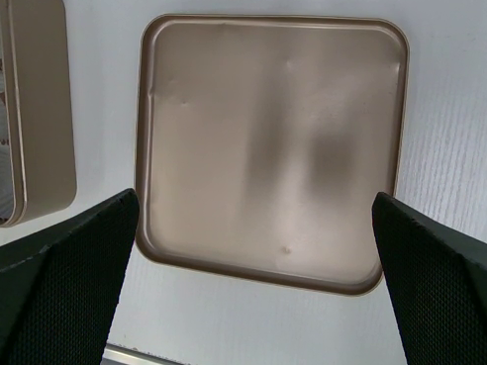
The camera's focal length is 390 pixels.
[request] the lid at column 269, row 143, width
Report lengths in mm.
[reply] Approximately 190 millimetres
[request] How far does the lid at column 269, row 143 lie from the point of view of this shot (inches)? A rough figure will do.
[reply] Approximately 11 inches
